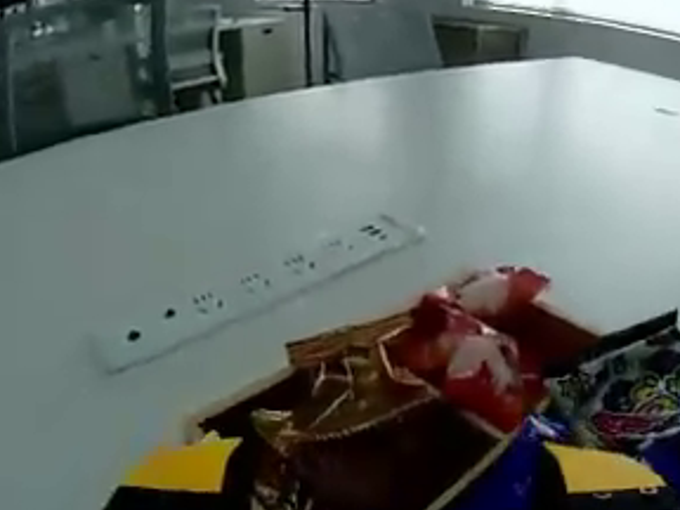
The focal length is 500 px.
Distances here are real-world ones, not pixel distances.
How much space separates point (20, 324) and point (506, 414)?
0.349 m

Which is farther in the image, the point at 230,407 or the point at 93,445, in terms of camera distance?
the point at 93,445

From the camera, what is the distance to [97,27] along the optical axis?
3.092ft

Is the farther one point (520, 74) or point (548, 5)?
point (548, 5)

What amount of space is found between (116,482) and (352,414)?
13.5cm

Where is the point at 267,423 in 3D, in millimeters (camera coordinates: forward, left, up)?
(211, 33, -75)

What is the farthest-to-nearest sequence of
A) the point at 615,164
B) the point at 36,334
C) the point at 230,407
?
the point at 615,164
the point at 36,334
the point at 230,407

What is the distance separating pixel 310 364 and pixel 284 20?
127.82 inches

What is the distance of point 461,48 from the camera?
2199mm

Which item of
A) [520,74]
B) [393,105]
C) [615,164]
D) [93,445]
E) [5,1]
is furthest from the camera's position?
[5,1]

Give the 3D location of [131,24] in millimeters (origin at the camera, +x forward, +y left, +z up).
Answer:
(967, 486, 507)

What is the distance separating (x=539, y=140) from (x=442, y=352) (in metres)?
0.575

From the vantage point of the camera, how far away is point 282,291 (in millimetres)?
371

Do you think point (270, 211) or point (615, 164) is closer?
point (270, 211)

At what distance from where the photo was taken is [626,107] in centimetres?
93.1

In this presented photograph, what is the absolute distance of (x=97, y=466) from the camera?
0.750ft

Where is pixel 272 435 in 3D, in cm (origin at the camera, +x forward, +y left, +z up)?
(20.7, 3.0, -7.9)

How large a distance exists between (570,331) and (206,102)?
3084 mm

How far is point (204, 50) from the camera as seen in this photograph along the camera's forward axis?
277.6 cm

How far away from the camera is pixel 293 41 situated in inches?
123.21

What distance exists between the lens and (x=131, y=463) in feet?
0.765

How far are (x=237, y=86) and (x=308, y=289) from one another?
9.693ft

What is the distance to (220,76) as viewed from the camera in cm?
291.2
